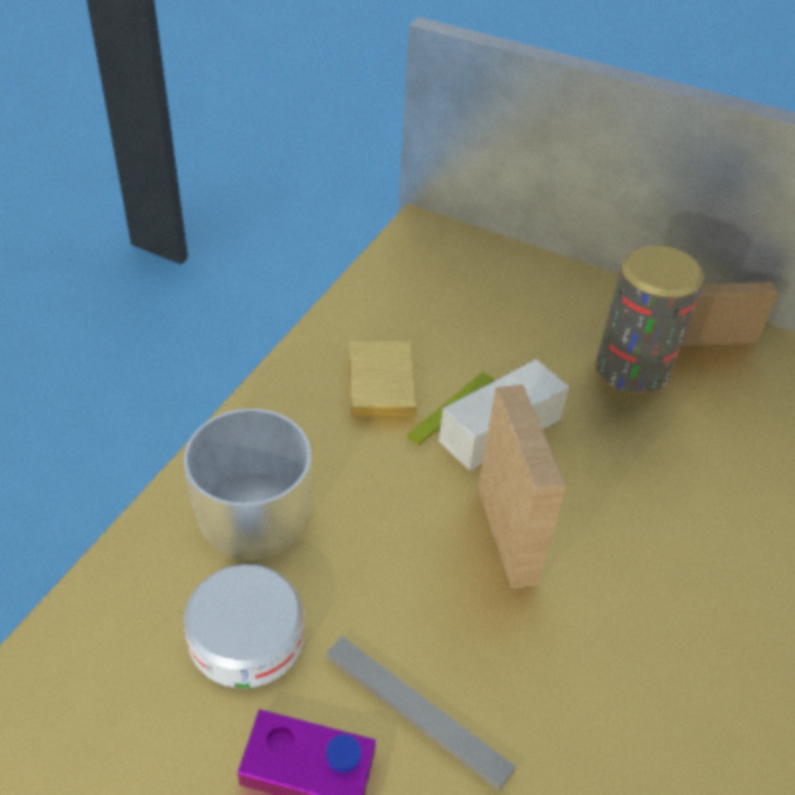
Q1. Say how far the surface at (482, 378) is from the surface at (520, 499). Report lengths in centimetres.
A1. 22.0

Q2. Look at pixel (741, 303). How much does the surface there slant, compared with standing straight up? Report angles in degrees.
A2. 0

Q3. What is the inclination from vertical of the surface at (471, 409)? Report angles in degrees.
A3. 90

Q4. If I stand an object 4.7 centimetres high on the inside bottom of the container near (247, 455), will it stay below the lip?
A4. yes

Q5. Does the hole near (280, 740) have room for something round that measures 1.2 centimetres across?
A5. yes

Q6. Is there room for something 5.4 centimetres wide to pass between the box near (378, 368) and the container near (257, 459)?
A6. yes

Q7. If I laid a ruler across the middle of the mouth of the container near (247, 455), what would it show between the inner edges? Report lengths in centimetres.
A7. 9.1

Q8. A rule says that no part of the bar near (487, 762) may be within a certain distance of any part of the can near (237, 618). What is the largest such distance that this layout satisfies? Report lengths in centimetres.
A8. 1.8

